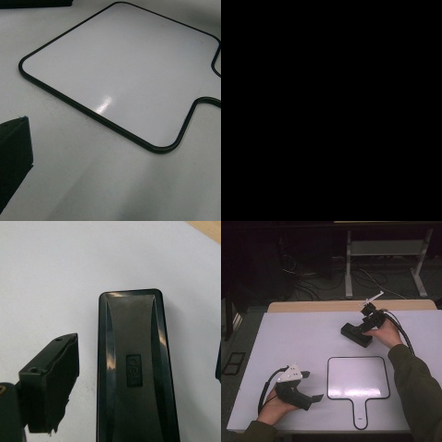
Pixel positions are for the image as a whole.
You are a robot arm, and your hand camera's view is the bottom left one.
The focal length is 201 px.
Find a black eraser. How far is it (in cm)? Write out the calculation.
Position in the image: (135, 359)
Edges: (99, 365), (170, 365)
Size in the image = 170 - 99 = 71 px
Real size ≈ 4.7 cm
Depth = focal length · real size / size in the image = 201 · 4.7 / 71 = 13.3 cm
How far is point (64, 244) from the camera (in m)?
0.219
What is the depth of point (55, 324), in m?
0.181
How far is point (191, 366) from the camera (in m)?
0.158
